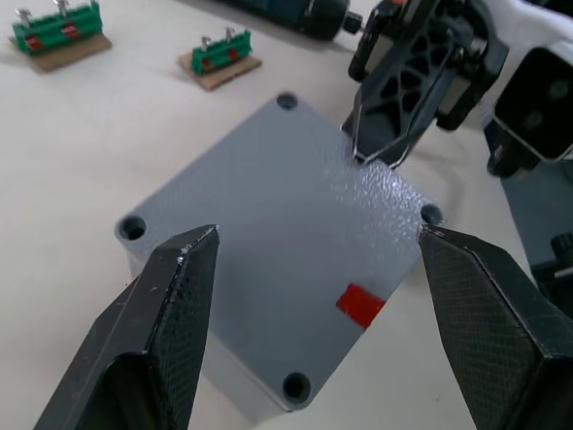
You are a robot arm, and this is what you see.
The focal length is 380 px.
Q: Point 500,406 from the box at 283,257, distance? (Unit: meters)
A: The 3D distance between point 500,406 and the box at 283,257 comes to 0.063 metres.
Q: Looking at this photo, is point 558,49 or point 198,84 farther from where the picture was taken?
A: As for point 558,49 and point 198,84, the farther away is point 198,84.
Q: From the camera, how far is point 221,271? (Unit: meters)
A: The estimated depth of point 221,271 from the camera is 0.106 metres.
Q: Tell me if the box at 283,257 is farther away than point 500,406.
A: yes
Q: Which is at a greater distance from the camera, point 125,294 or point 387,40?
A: Comparing point 125,294 with point 387,40, the object at greater depth is point 387,40.
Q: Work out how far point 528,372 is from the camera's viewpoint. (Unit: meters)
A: Seen from the camera, point 528,372 lies at a depth of 0.056 metres.
